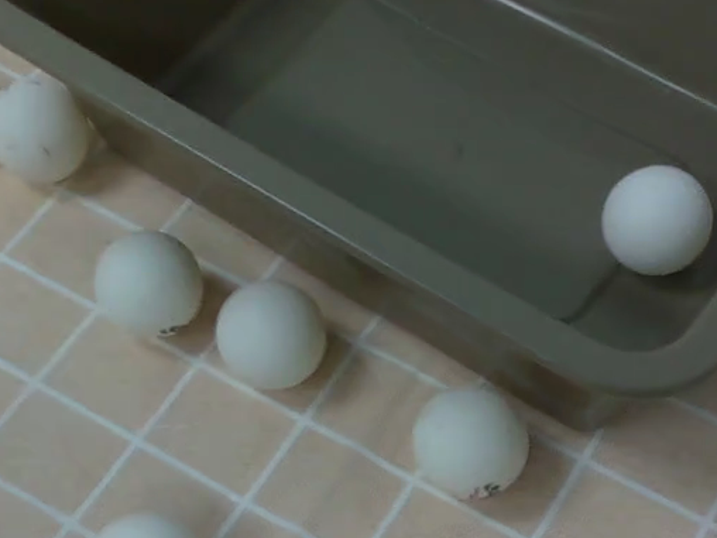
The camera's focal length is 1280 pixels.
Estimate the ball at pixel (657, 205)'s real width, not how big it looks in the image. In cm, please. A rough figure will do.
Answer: 4 centimeters
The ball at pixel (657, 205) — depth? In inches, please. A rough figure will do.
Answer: 18 inches
